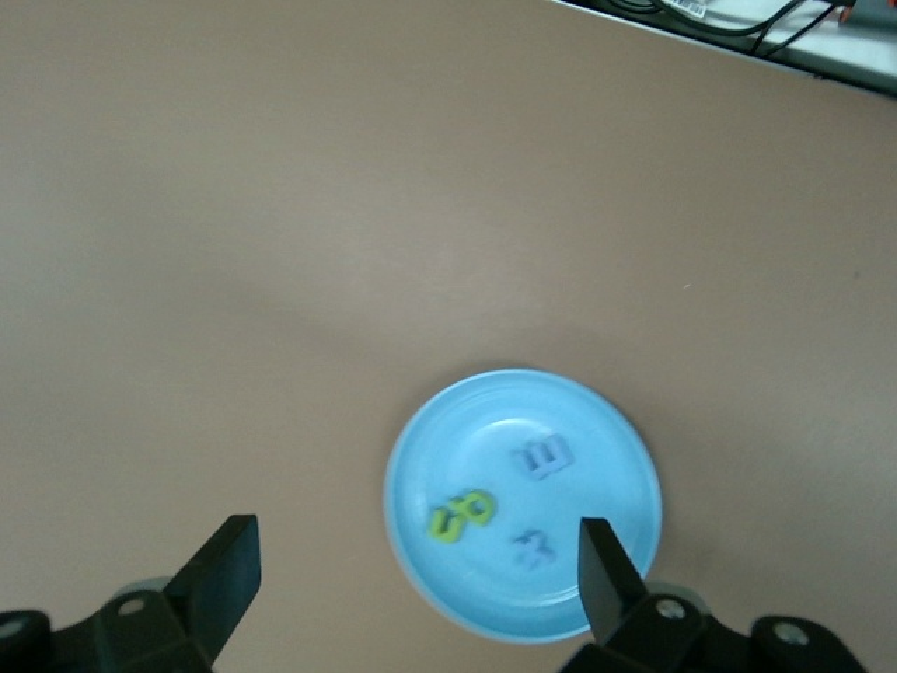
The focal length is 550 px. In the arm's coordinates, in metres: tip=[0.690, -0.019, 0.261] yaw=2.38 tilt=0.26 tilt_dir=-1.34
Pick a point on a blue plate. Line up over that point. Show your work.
Blue plate: at (515, 454)
Going straight down, the gripper lands at: (513, 439)
Error right in the picture ≈ 0.000 m
Error up in the picture ≈ -0.012 m
Picture right, in the arm's axes = (cos(yaw), sin(yaw)) = (cos(2.38), sin(2.38)) = (-0.724, 0.690)
Picture up, in the arm's axes = (-sin(yaw), cos(yaw)) = (-0.690, -0.724)
Move = error right × picture right + error up × picture up = 0.000 × (-0.724, 0.690) + (-0.012) × (-0.690, -0.724) = (0.008, 0.009) m
New position = tip + move = (0.690, -0.019) + (0.008, 0.009) = (0.698, -0.010) m
Distance to move = √(0.008² + 0.009²) = 0.012 m
Lined up before moving (within 0.02 m)? 0.012 < 0.02, so yes
